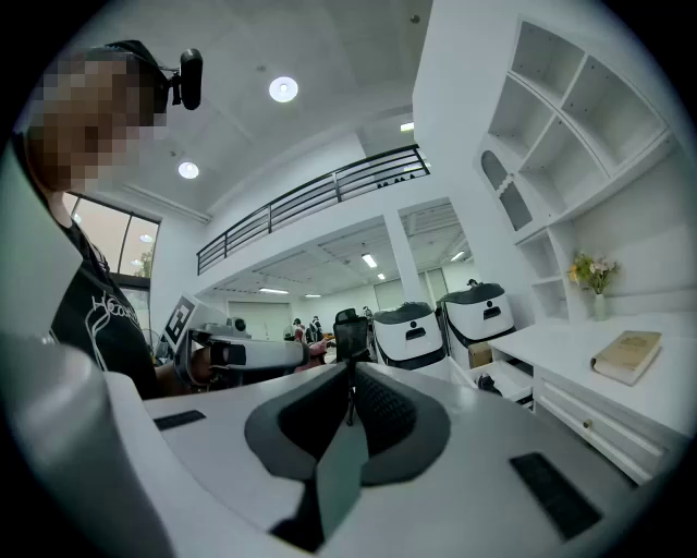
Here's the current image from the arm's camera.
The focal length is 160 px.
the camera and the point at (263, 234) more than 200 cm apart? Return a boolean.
true
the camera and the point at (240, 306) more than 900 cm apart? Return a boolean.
false
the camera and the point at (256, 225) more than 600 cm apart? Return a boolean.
false
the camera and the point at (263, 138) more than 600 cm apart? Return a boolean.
false
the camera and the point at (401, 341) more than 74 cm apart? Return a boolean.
true
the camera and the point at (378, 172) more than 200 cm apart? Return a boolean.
true
